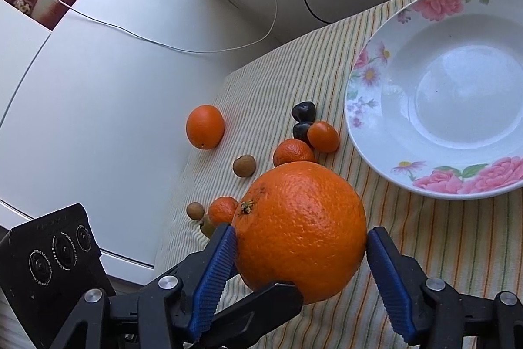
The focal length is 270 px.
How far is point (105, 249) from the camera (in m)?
0.379
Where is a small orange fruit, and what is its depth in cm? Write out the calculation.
Pixel: (293, 149)
Edges: (273, 153), (311, 149)
Size in pixels = √((311 - 273)² + (153 - 149)²) = 38 px
Real size ≈ 3.2 cm
Distance from the camera = focal length × real size / size in pixels = 270 × 3.2 / 38 = 22.7 cm
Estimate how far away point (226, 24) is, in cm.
56.5
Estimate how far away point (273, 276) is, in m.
0.091
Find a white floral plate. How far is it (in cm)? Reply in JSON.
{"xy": [467, 94], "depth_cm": 15.2}
